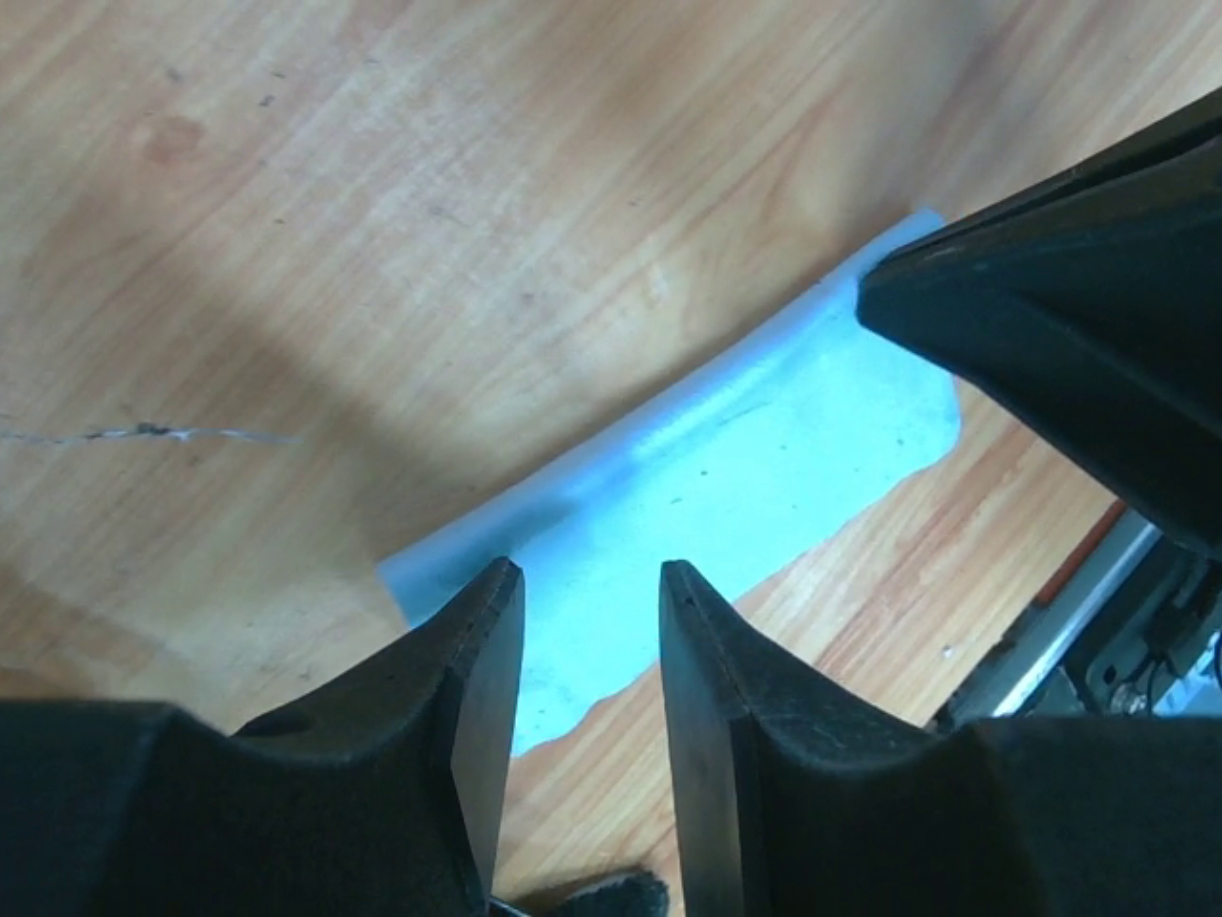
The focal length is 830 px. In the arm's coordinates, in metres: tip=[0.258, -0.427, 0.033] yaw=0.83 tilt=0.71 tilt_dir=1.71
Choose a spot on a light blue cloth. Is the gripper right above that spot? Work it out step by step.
Light blue cloth: at (743, 463)
Spot straight below the gripper: (549, 534)
Offset right in the image ~ 0.046 m
Offset up in the image ~ 0.008 m
Image right, in the arm's axes = (cos(yaw), sin(yaw)) = (cos(0.83), sin(0.83)) = (0.675, 0.738)
Image up, in the arm's axes = (-sin(yaw), cos(yaw)) = (-0.738, 0.675)
Move = offset right * image right + offset up * image up = 0.046 * (0.675, 0.738) + 0.008 * (-0.738, 0.675) = (0.025, 0.039) m
New position = tip + move = (0.258, -0.427) + (0.025, 0.039) = (0.283, -0.388) m
Length of the move = sqrt(0.025**2 + 0.039**2) = 0.046 m
Lined up (within 0.02 m)? 0.046 >= 0.02, so no
